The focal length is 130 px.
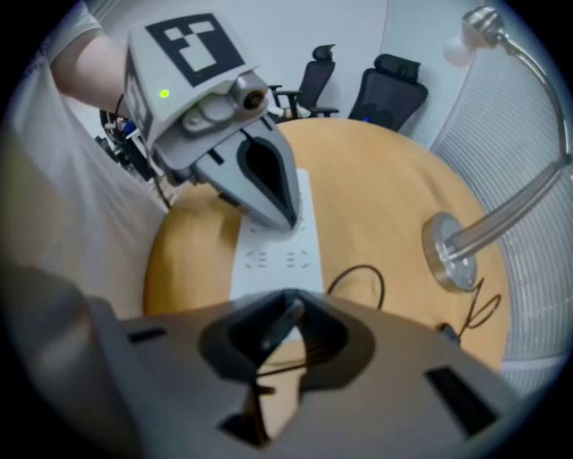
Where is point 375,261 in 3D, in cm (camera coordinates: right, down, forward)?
(11.7, 4.8, 16.2)

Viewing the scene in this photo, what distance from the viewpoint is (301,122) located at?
378 mm

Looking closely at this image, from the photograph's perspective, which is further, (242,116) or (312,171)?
(312,171)

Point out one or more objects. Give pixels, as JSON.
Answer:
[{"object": "dark lamp plug", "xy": [286, 316]}]

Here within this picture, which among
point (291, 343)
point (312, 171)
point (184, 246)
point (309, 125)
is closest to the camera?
point (291, 343)

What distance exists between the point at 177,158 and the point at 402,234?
287 mm

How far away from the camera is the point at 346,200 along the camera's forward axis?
0.213 m

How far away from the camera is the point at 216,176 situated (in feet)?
0.287

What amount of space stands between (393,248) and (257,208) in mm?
197

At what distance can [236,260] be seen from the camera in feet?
0.454

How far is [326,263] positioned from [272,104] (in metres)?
1.980

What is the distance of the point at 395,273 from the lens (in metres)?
0.152

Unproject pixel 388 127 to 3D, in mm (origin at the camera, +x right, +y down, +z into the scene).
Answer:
(669, -667, 670)

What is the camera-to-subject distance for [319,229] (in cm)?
18.5

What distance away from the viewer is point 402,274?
0.494ft

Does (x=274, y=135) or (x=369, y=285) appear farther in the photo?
(x=369, y=285)

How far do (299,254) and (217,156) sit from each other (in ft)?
0.384

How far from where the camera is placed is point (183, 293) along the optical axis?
0.141m
